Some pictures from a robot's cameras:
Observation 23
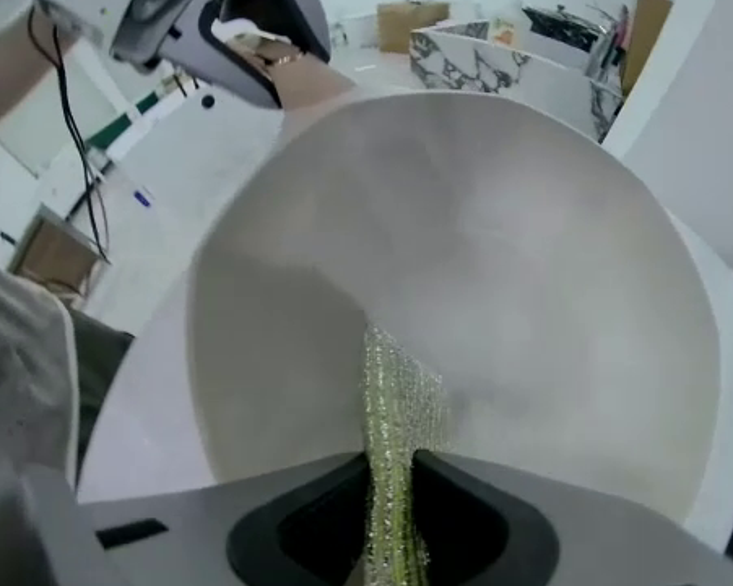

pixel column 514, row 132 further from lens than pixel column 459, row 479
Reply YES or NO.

YES

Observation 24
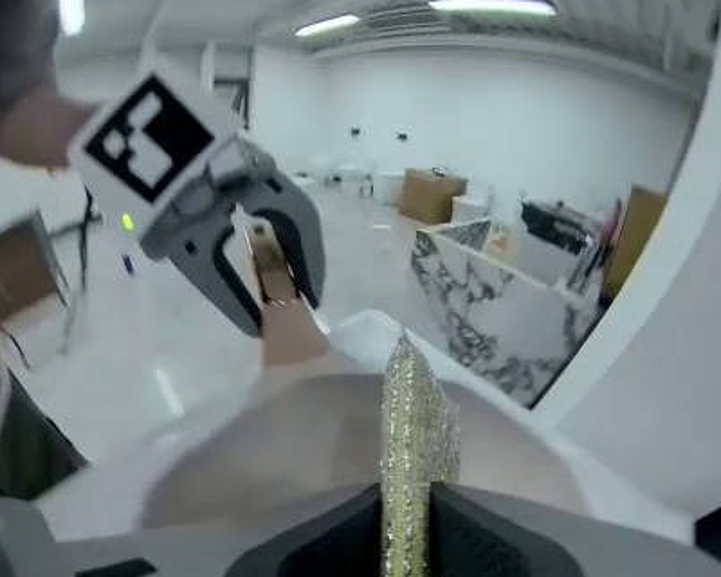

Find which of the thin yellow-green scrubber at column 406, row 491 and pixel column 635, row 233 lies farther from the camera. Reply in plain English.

Farther: pixel column 635, row 233

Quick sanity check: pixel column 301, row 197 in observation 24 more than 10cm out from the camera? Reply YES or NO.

YES

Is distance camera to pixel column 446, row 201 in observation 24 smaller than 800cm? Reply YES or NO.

YES

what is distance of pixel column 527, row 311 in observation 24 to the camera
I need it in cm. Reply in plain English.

The depth is 52.5cm.

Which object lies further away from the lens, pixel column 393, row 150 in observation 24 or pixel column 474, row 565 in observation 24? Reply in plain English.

Pixel column 393, row 150 in observation 24 lies farther out.

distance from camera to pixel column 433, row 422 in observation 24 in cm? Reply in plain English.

I'd say 10.1cm.

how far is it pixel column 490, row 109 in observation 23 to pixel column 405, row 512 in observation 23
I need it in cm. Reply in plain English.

That's roughly 24.1cm.

